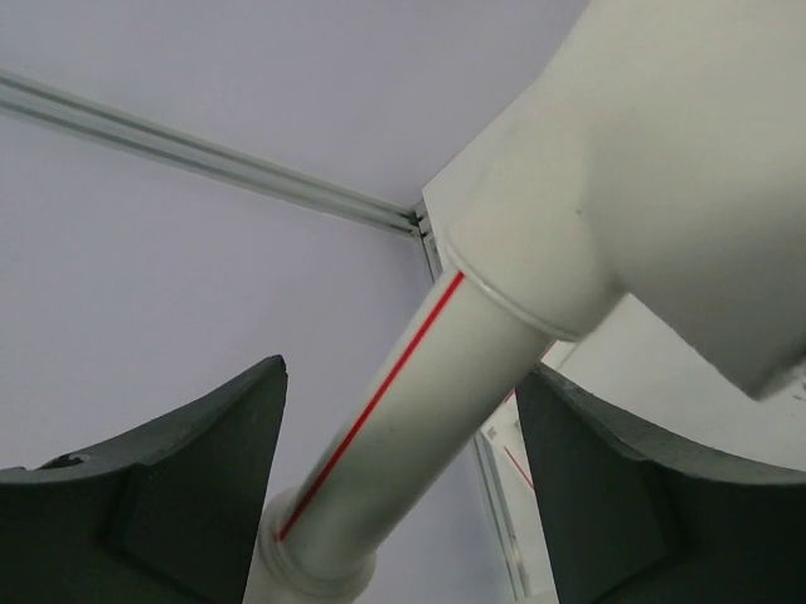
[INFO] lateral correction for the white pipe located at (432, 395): 6 millimetres right.
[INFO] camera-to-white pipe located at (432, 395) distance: 95 millimetres.
